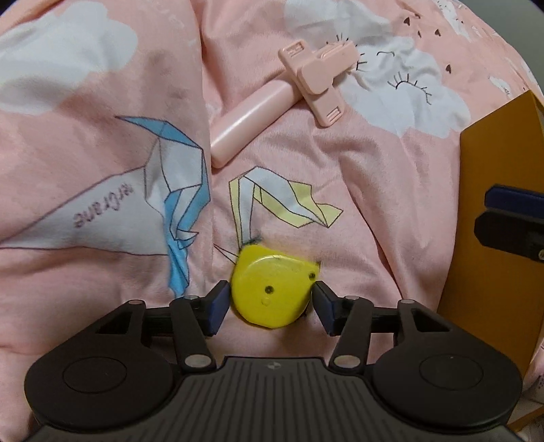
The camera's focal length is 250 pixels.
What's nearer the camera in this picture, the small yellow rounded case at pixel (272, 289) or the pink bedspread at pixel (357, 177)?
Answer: The small yellow rounded case.
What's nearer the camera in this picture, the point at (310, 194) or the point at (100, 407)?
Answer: The point at (100, 407).
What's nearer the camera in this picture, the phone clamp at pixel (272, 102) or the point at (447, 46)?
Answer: The phone clamp at pixel (272, 102).
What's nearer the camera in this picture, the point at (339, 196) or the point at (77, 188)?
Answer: The point at (77, 188).
